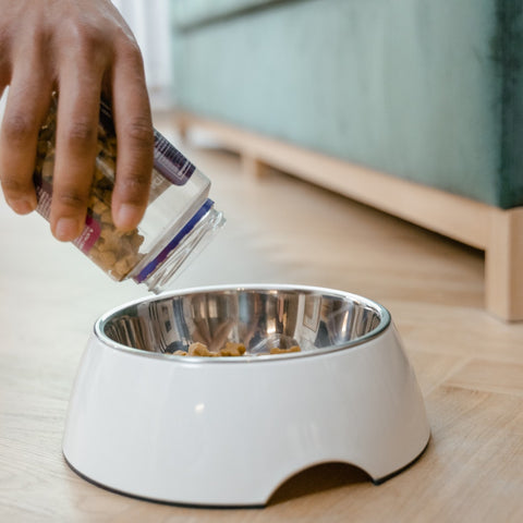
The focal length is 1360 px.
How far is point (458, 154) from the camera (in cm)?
94.2
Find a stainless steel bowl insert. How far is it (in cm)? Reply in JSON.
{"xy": [245, 320], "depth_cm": 78.3}
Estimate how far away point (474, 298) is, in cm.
99.8
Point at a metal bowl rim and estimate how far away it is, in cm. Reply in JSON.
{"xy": [248, 357], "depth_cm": 63.1}
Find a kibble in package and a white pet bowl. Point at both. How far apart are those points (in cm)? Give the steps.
Kibble in package: pixel (160, 220), depth: about 66.3 cm
White pet bowl: pixel (240, 397), depth: about 62.6 cm
Difference across the image: about 9.1 cm
Depth difference = 66.3 - 62.6 = 3.7 cm
Straight-line distance = sqrt(difference across the image^2 + depth difference^2) = sqrt(9.1^2 + 3.7^2) = 9.8 cm
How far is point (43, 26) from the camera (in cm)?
58.1
